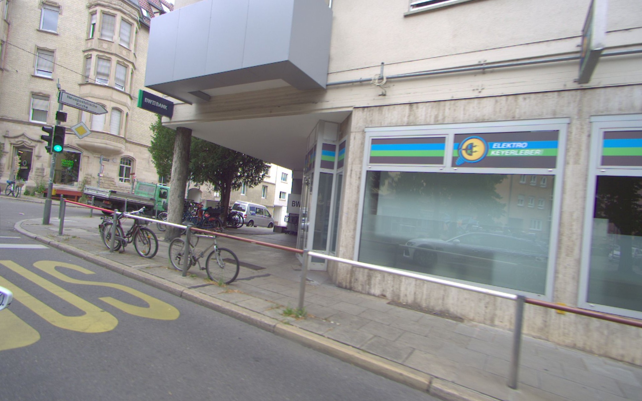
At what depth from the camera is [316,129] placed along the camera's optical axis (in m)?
8.00

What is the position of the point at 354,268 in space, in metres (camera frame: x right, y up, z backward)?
(0.61, -1.10, -6.41)

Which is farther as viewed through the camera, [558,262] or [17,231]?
[17,231]

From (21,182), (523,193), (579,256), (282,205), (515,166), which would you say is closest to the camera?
(579,256)

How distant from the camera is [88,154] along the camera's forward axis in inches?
1011

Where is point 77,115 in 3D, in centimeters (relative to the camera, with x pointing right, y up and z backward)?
(-1890, 700, -2541)

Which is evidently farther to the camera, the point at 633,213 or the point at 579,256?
the point at 633,213

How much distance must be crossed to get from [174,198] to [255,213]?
1891cm

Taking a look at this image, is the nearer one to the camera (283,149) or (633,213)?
(633,213)

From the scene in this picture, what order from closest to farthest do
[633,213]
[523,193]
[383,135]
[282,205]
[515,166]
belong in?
[515,166]
[523,193]
[383,135]
[633,213]
[282,205]

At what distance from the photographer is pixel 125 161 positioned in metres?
30.2

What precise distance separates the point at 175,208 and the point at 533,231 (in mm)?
9023

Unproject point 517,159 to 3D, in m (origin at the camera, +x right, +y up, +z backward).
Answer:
(3.05, 0.76, -5.16)

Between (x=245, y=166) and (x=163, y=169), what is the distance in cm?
355

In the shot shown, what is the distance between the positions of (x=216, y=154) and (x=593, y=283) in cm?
1300

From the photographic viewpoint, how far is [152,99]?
9111mm

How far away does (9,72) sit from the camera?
78.7ft

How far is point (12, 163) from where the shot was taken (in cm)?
2427

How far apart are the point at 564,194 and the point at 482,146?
1351mm

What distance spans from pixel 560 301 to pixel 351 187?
12.5 ft

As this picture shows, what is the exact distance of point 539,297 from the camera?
4.89 metres

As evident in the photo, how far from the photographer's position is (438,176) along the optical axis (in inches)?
245

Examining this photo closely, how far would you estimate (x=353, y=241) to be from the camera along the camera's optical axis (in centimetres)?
651
